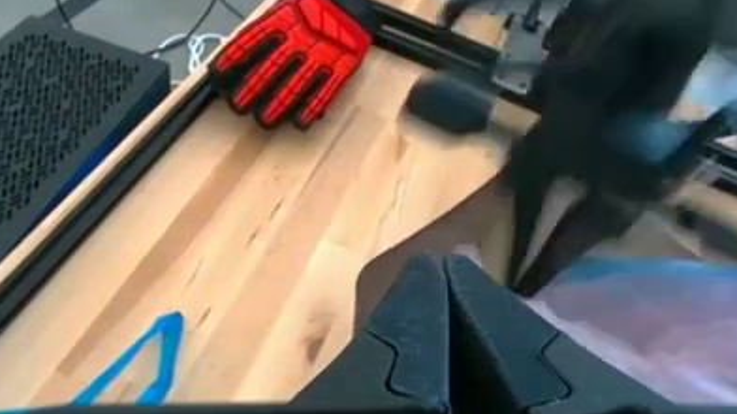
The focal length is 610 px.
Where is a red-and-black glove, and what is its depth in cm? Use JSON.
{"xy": [288, 61], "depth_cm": 65.6}
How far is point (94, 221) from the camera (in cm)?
54.2
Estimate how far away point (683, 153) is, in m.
0.25
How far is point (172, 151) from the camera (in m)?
0.62
